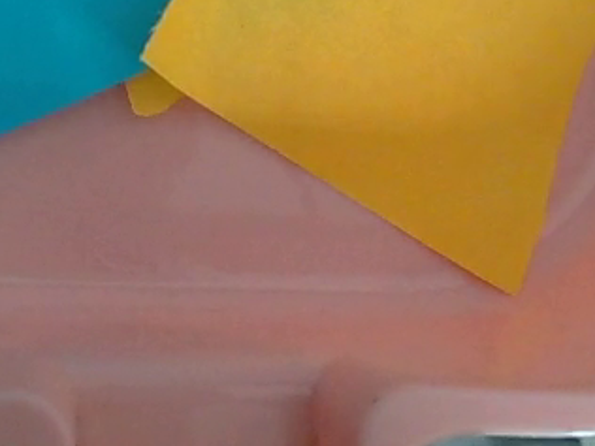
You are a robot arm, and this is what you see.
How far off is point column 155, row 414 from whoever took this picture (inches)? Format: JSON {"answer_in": 2.4}
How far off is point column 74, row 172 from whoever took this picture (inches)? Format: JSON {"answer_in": 3.5}
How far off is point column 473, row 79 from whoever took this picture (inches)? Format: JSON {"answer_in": 3.9}
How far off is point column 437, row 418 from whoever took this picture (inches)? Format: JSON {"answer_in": 2.5}
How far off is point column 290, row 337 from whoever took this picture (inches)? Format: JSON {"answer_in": 3.1}
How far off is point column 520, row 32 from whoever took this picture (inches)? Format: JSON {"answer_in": 3.9}
